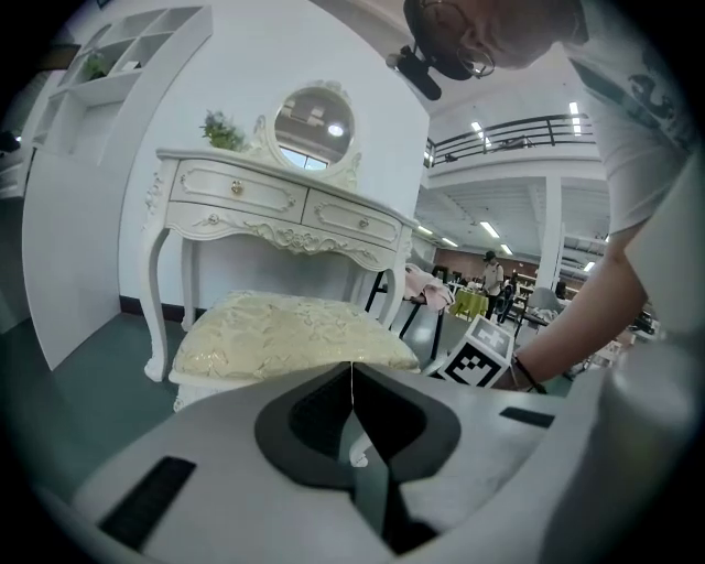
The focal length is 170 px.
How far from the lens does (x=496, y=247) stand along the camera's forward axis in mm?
5347

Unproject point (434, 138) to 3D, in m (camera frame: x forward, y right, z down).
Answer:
(3.040, 1.957, -3.458)

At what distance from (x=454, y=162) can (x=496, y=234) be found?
2977mm

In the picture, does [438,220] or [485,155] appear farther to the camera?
[438,220]

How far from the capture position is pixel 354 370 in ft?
0.328

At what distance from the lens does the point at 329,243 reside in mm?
538

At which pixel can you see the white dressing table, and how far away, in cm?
(274, 205), 43.5 cm

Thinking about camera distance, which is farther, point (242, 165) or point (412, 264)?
point (412, 264)

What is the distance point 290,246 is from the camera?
485mm

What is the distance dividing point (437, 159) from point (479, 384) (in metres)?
4.724

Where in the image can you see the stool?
(293, 329)

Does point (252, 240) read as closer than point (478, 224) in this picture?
Yes

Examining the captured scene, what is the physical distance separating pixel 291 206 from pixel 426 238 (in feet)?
20.706

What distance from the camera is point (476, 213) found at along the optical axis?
374.4cm

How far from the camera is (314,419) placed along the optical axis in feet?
0.227

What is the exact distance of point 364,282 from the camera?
1059 mm

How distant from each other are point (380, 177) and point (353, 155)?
0.813ft

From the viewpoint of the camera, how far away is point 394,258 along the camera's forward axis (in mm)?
687

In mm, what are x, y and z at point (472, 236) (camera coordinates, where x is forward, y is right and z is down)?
(5270, 4364, -1676)
